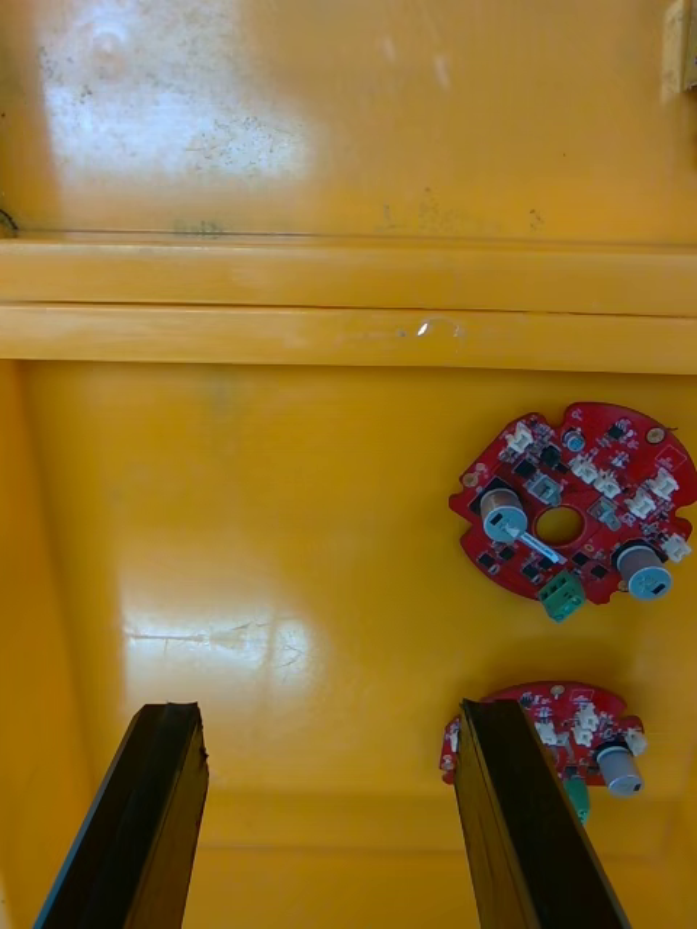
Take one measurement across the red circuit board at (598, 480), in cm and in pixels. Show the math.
Physical size ~ 8.9 cm
Endpoints: (496, 582), (657, 422)
Size in the image = sqrt((657 - 496)**2 + (582 - 422)**2) = 227 px
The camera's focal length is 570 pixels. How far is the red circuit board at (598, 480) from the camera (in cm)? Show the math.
Depth = focal length * physical size / size in the image = 570 * 8.9 / 227 = 22.3 cm
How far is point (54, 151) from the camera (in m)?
0.20
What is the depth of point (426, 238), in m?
0.20
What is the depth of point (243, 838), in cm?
29.9
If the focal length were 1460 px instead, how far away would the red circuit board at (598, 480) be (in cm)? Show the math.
Depth = focal length * physical size / size in the image = 1460 * 8.9 / 227 = 57.2 cm
